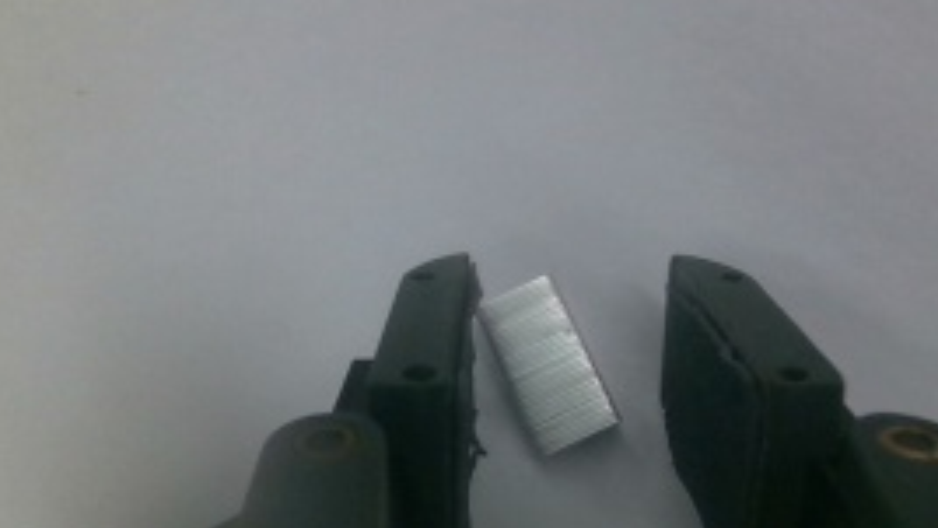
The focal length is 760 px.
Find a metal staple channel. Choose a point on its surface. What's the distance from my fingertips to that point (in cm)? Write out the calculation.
Where the fingertips would meet: pixel (562, 312), depth ≈ 11.2 cm
Metal staple channel: pixel (568, 414), depth ≈ 11.6 cm
Ahead = object depth - fingertip depth = 11.6 - 11.2 = 0.4 cm
Right of the fingertips ≈ 0.1 cm
Down from the fingertips ≈ 1.6 cm
Total distance = sqrt(ahead^2 + right^2 + down^2) = sqrt(0.4^2 + 0.1^2 + 1.6^2) = 1.7 cm
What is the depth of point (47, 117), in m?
0.140
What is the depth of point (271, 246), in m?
0.130
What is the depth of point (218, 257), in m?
0.130
